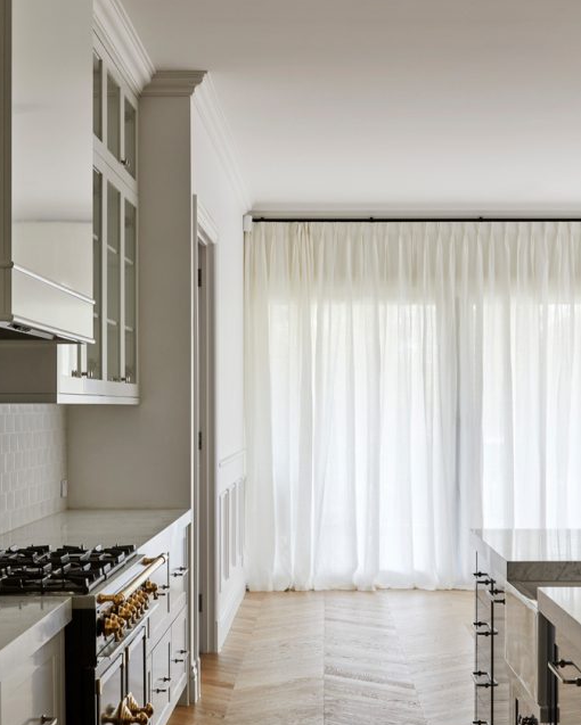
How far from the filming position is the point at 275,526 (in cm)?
737

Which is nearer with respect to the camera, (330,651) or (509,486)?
(330,651)

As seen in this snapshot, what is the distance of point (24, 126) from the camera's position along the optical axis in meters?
2.50

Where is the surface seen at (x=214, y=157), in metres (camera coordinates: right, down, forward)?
(-0.40, -1.07, 5.61)

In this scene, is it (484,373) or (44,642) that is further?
(484,373)

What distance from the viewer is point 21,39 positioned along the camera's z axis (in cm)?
247

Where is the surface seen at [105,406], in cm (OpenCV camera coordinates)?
(-79, 19, 454)

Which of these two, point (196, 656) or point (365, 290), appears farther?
point (365, 290)

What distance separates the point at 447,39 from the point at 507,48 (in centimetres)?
28

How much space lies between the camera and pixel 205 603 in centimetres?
538

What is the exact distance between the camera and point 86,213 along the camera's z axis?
3.16 meters

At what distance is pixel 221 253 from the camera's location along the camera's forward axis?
19.2ft

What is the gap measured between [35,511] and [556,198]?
458 centimetres

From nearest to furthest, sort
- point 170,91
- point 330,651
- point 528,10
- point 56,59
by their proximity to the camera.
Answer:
point 56,59, point 528,10, point 170,91, point 330,651

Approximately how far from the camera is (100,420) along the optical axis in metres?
4.54

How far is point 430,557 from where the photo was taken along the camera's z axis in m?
7.34

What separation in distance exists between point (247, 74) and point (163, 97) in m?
0.37

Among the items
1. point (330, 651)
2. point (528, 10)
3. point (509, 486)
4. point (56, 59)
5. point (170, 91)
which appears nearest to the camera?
point (56, 59)

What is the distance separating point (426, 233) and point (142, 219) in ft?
10.8

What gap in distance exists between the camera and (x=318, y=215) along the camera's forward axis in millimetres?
7534

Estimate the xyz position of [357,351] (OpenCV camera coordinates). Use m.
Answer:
(0.47, -0.08, 7.41)

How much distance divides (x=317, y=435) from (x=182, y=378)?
9.52 ft

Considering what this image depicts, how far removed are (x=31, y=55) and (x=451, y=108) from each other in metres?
2.96
